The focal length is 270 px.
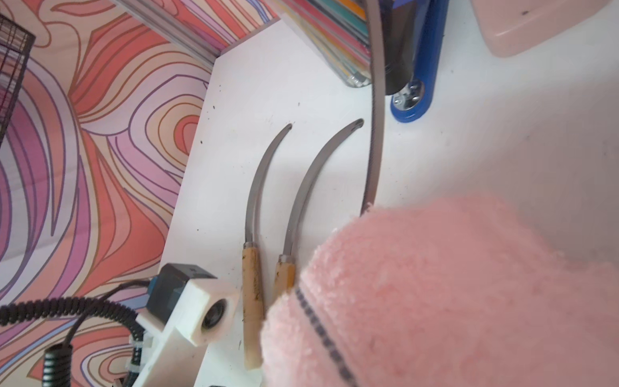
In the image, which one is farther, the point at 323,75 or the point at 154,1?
the point at 154,1

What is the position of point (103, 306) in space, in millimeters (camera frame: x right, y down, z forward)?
(-128, 66, 166)

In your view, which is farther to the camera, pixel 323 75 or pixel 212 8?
pixel 212 8

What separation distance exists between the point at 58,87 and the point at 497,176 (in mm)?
695

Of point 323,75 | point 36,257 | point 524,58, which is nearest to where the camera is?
point 524,58

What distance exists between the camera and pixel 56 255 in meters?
0.511

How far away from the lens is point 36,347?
0.494 meters

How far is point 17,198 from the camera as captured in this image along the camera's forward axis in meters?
0.473

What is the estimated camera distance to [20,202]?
1.561 ft

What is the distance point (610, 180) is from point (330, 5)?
0.221 m

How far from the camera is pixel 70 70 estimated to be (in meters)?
0.518

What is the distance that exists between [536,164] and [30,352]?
79.4 centimetres

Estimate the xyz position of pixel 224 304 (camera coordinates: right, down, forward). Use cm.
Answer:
(-5.5, 6.7, 17.2)

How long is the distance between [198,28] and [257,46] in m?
0.205

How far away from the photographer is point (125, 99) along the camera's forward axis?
57.9 centimetres

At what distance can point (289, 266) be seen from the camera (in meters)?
0.292

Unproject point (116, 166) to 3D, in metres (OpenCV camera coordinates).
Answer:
(-0.405, -0.051, 0.572)

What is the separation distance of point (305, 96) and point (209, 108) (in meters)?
0.306

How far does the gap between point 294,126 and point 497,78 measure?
0.767ft

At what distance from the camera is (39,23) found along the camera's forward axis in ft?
1.599

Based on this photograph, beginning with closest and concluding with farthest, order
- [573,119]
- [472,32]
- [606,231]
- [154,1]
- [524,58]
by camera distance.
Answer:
[606,231]
[573,119]
[524,58]
[472,32]
[154,1]

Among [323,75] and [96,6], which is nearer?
[323,75]

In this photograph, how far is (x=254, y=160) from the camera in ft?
1.379
